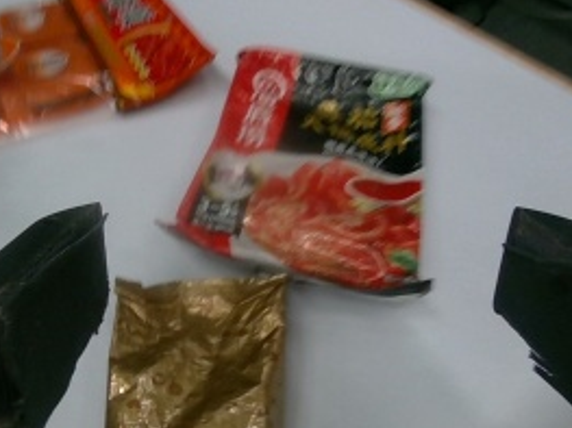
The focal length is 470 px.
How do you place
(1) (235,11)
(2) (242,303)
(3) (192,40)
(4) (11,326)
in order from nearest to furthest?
1. (4) (11,326)
2. (2) (242,303)
3. (3) (192,40)
4. (1) (235,11)

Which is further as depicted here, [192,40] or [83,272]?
[192,40]

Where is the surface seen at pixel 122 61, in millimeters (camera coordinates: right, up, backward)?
(-132, 123, -371)

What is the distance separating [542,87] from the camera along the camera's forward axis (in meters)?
0.425

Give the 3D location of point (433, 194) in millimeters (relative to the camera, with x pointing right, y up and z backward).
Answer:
(102, 14, -337)

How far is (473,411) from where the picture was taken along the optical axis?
0.249m

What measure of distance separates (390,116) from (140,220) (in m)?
0.195

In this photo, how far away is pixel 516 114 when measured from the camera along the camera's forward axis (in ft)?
1.310

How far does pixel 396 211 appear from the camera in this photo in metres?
0.290

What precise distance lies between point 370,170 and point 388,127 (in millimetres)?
50

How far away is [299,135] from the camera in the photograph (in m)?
0.323

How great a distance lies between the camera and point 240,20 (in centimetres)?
44.2

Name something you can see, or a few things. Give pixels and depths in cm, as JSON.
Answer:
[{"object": "gold packet", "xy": [190, 372], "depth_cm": 22.3}]

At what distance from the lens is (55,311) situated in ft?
0.232

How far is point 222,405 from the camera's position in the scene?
211mm

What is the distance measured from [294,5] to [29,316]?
46.3 centimetres

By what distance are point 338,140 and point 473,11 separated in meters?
1.694

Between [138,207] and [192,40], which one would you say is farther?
[192,40]
